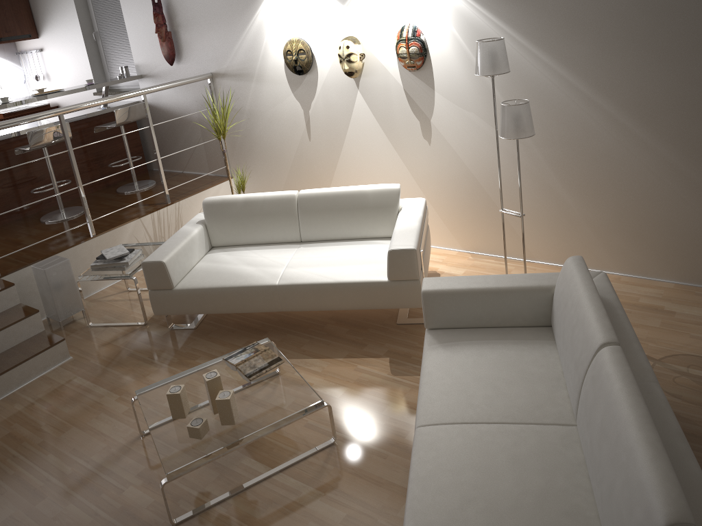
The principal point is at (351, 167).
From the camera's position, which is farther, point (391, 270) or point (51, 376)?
point (51, 376)

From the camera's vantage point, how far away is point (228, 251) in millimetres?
4281

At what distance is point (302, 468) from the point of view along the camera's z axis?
272 cm

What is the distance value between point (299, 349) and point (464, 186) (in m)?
1.73

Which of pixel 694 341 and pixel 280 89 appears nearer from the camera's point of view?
pixel 694 341

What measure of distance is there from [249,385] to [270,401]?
194mm

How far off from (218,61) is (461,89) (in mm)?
2479

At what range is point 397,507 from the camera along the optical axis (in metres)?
2.44

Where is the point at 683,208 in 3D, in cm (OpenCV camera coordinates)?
(202, 25, 365)

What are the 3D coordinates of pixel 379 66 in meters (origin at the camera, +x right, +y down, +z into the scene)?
(0.22, -0.77, 4.61)

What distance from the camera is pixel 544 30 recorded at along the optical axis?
3.81m

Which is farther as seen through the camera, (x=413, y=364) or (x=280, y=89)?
(x=280, y=89)

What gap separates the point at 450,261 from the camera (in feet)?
14.9

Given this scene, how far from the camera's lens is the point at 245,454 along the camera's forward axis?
2.85 metres

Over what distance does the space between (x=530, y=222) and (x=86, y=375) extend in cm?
309

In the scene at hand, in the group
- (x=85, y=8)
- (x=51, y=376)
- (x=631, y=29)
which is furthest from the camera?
(x=85, y=8)

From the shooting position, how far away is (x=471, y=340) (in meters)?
2.81

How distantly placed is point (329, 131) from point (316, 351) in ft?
6.72

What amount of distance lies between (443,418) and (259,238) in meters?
2.26

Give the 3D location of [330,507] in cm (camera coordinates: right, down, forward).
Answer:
(-8, 141, 249)

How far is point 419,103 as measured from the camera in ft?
14.8

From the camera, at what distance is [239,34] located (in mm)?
5356

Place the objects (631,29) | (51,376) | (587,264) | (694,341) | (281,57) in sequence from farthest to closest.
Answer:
1. (281,57)
2. (587,264)
3. (51,376)
4. (631,29)
5. (694,341)
